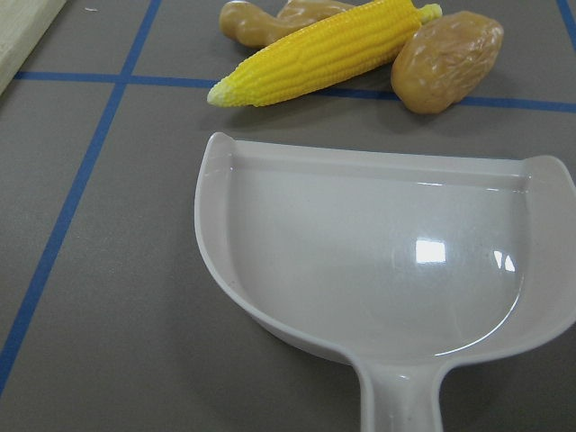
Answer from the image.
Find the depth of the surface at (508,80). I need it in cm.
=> ~35.0 cm
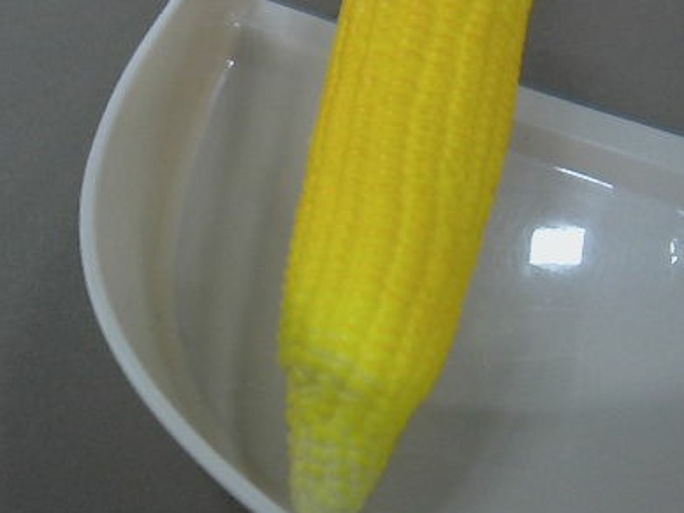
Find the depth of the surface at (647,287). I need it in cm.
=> ~23.3 cm
